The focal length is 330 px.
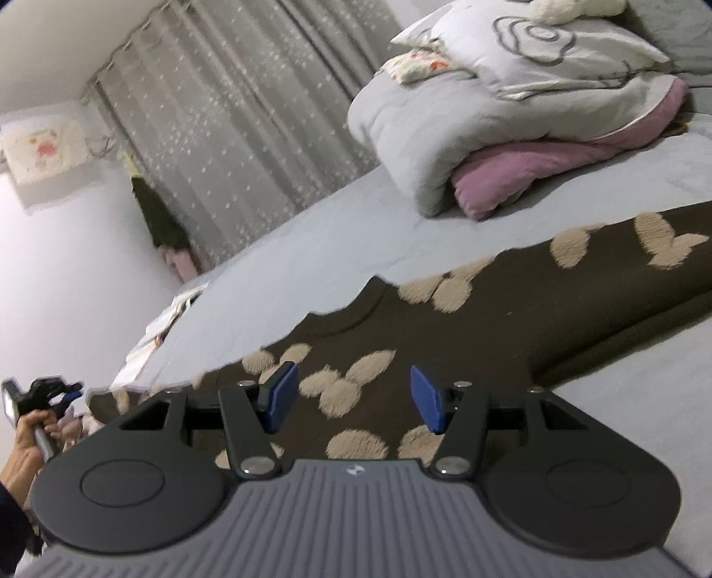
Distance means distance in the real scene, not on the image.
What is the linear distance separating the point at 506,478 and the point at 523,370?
0.563ft

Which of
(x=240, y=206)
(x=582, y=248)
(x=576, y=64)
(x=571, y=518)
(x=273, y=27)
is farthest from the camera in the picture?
(x=240, y=206)

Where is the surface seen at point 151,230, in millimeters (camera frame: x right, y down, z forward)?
(-1714, -505, 2366)

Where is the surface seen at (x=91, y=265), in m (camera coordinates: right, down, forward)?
(-1.916, -0.190, 1.824)

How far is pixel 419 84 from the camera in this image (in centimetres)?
53.1

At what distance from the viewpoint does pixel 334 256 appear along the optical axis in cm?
69.9

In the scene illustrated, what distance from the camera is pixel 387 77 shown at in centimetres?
64.6

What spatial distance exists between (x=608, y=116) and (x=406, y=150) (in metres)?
0.346

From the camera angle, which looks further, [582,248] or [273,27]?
[273,27]

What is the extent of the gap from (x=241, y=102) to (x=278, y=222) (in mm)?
1029

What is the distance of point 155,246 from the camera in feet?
7.852

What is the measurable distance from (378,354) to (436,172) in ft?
1.046

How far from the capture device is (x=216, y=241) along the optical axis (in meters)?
2.711

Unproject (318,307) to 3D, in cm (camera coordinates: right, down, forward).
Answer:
(-6.5, 2.5, 53.8)

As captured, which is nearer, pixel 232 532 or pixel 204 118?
pixel 232 532

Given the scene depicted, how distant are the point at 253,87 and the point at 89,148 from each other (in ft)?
5.008

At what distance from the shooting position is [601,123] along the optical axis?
1.131ft

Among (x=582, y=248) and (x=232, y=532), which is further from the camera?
(x=582, y=248)

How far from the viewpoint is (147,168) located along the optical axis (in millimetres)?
2396

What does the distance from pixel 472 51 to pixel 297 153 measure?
2.106 m

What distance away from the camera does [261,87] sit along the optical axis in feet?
6.818

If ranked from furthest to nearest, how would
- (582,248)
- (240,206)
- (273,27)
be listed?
(240,206)
(273,27)
(582,248)

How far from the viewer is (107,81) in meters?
1.938
